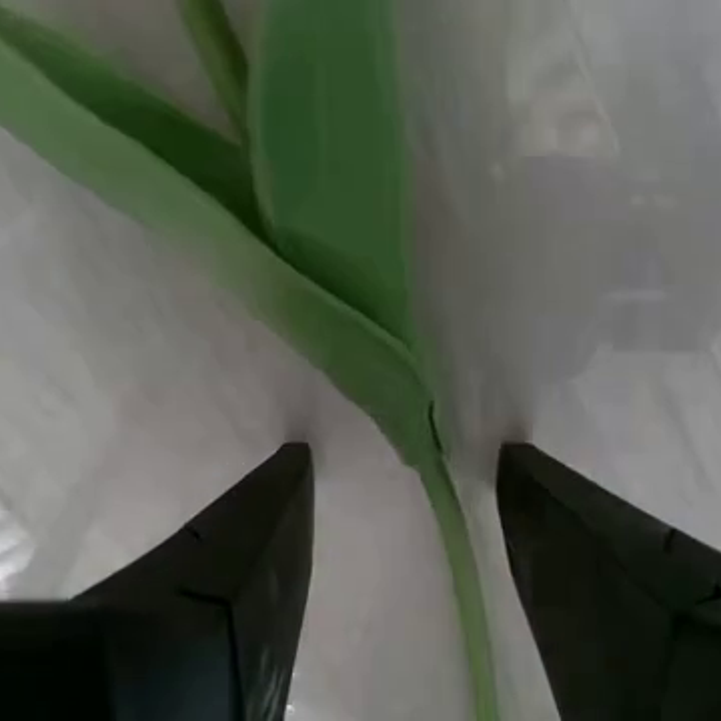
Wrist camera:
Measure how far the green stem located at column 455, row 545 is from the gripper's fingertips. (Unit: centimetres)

1.3 centimetres.

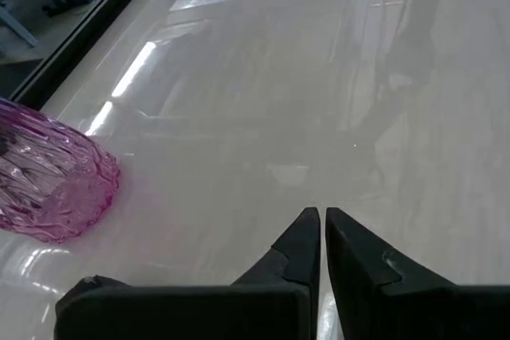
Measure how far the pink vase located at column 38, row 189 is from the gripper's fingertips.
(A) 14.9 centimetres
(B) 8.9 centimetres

A

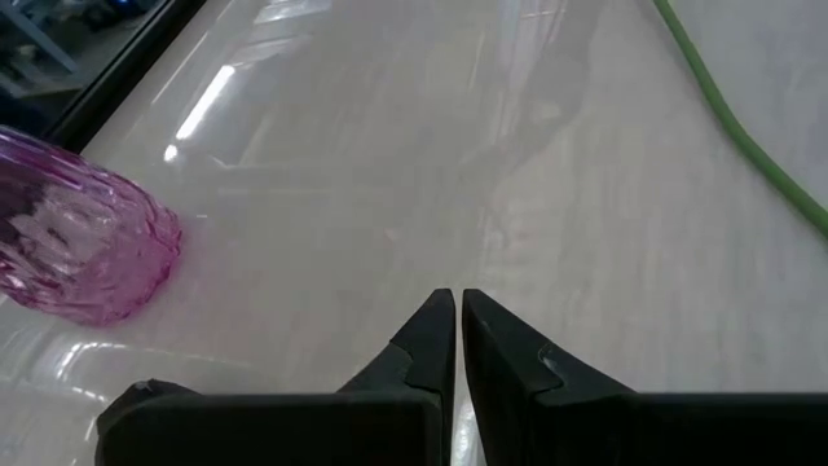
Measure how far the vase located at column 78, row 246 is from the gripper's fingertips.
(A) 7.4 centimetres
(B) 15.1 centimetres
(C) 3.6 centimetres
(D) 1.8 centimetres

B

